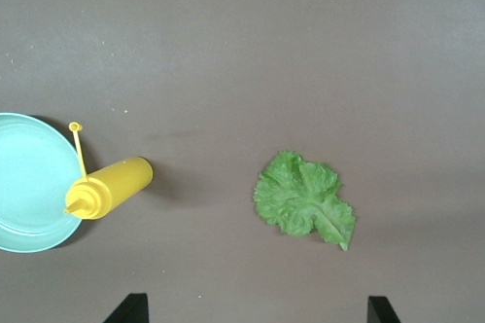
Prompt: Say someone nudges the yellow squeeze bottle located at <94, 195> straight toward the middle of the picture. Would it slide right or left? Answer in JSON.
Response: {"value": "right"}

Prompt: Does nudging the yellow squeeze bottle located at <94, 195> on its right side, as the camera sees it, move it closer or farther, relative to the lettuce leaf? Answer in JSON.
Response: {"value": "farther"}

